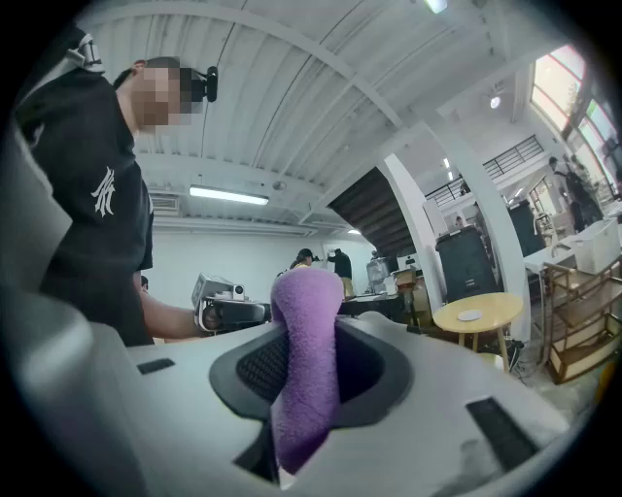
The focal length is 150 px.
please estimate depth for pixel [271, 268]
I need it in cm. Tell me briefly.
From where the picture was taken, pixel [271, 268] is about 307.0cm away.
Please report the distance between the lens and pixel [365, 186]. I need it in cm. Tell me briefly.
The z-distance from the camera to pixel [365, 186] is 249.8cm.
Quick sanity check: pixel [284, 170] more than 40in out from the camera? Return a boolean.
true
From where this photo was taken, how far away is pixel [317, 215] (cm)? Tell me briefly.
Seen from the camera, pixel [317, 215] lies at a depth of 326.1cm.
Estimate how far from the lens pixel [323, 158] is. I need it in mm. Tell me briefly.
Relative to the camera, pixel [323, 158] sits at a depth of 1963mm.
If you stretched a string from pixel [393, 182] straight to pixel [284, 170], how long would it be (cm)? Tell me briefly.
The estimated distance from pixel [284, 170] to pixel [393, 182] is 148.7cm.
